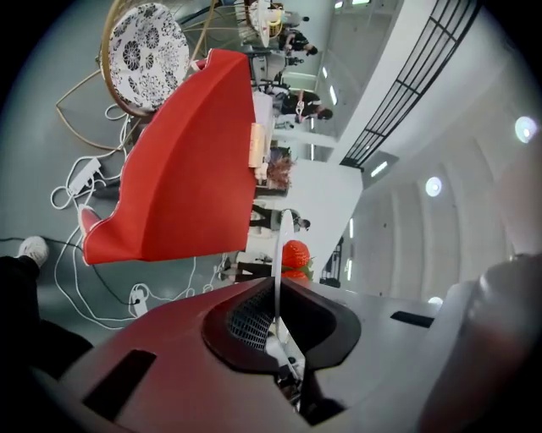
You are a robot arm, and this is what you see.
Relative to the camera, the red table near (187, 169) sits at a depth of 21.7 cm.
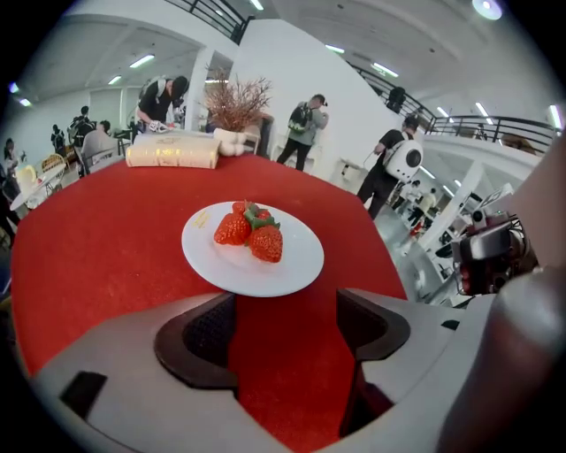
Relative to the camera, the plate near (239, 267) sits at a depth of 11.4 cm.
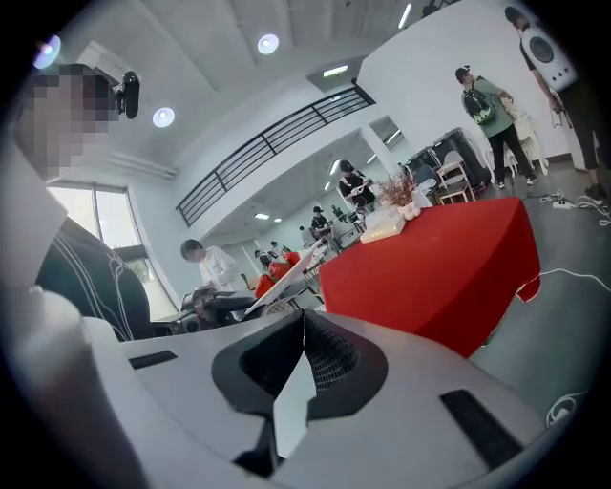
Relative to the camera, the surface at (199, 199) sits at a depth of 323.2 cm.
